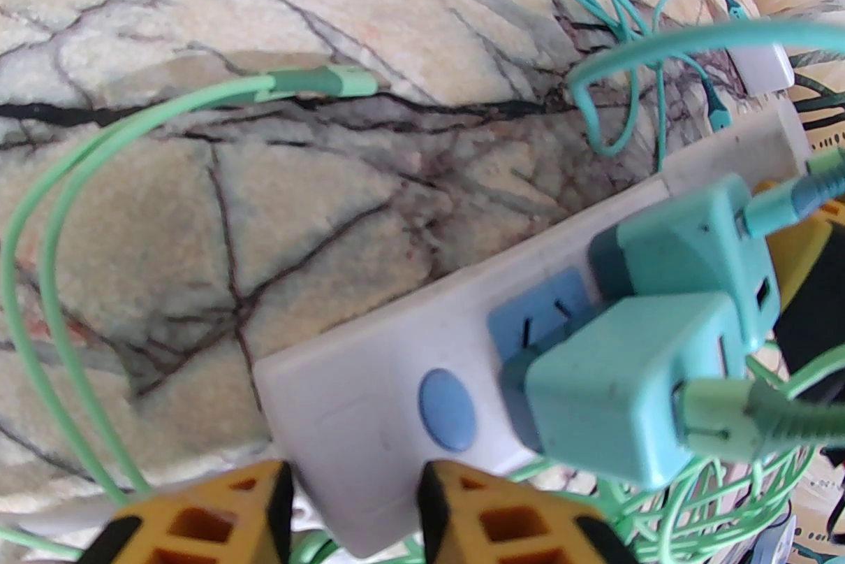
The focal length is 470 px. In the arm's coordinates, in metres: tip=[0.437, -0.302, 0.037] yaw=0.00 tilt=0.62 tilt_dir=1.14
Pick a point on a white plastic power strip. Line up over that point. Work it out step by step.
White plastic power strip: pixel (372, 358)
Spot straight below the gripper: (335, 464)
Gap right in the image ≈ 0.008 m
Gap up in the image ≈ 0.023 m
Image right, in the arm's axes = (cos(yaw), sin(yaw)) = (cos(0.00), sin(0.00)) = (1.000, 0.000)
Image up, in the arm's axes = (-sin(yaw), cos(yaw)) = (0.000, 1.000)
Move = gap right × image right + gap up × image up = 0.008 × (1.000, 0.000) + 0.023 × (0.000, 1.000) = (0.008, 0.023) m
Goal = tip + move = (0.437, -0.302) + (0.008, 0.023) = (0.445, -0.279) m
Length of the move = √(0.008² + 0.023²) = 0.024 m
Already lined up (within 0.02 m)? 0.024 ≥ 0.02, so no
